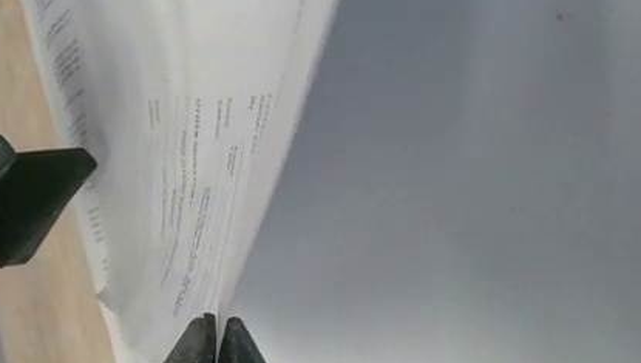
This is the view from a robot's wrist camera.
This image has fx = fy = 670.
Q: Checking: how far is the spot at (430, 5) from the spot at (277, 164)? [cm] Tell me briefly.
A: Measured in 3D, the distance from the spot at (430, 5) to the spot at (277, 164) is 7.9 cm.
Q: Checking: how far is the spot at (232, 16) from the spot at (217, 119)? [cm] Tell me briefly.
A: Measured in 3D, the distance from the spot at (232, 16) to the spot at (217, 119) is 3.9 cm.
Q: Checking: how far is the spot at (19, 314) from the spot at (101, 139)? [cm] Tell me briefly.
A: Measured in 3D, the distance from the spot at (19, 314) to the spot at (101, 139) is 38.7 cm.
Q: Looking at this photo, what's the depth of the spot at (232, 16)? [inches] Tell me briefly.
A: The distance from the camera to the spot at (232, 16) is 9.0 in.
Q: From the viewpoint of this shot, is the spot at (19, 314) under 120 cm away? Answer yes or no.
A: yes
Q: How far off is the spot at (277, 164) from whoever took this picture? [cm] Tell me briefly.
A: The spot at (277, 164) appears at a camera distance of 22.3 cm.
